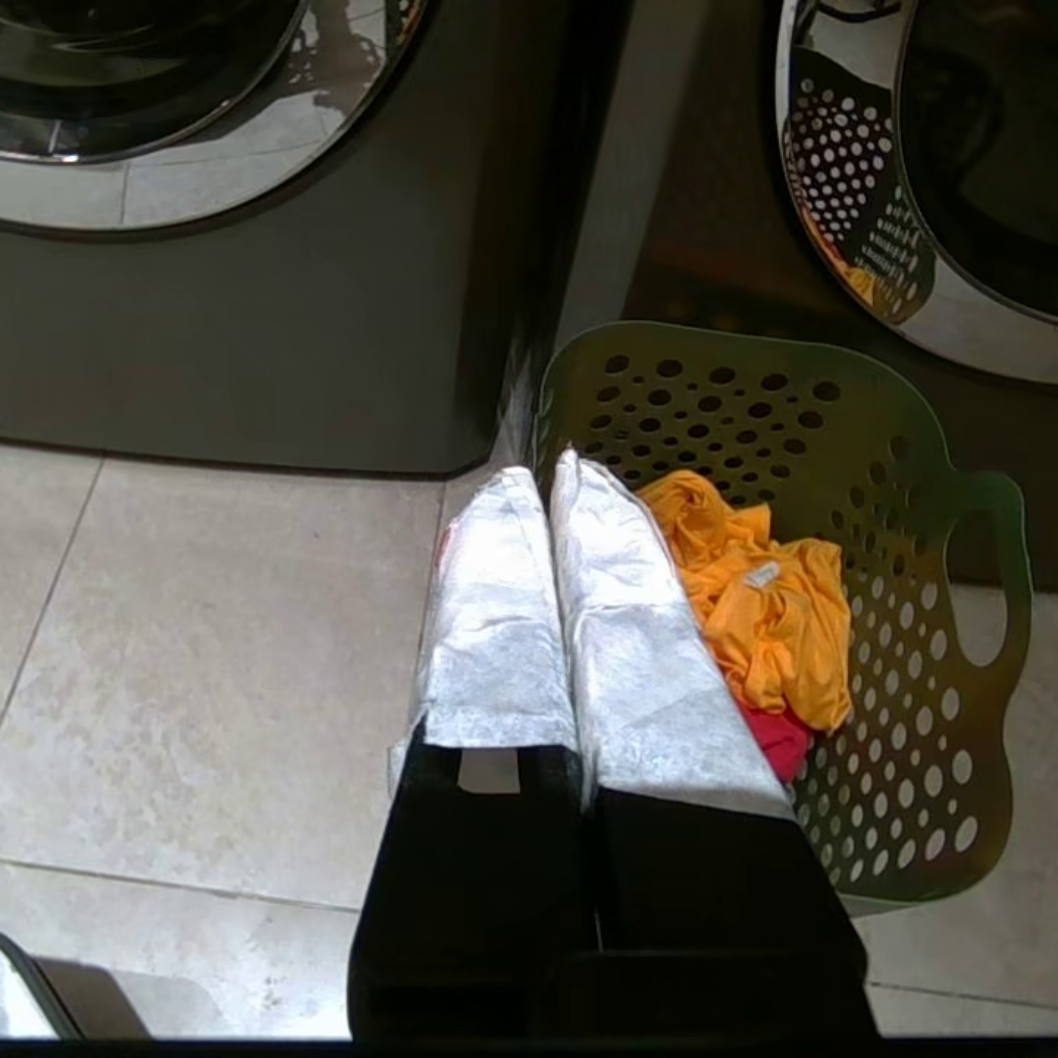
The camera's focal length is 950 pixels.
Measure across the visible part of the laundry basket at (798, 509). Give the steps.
Physical size ≈ 37.4 cm
Endpoints: (665, 324), (1012, 807)
Size in the image = √((1012 − 665)² + (807 − 324)²) = 595 px
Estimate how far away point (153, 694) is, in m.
0.816
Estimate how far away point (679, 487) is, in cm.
76.2
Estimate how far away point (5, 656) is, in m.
0.824
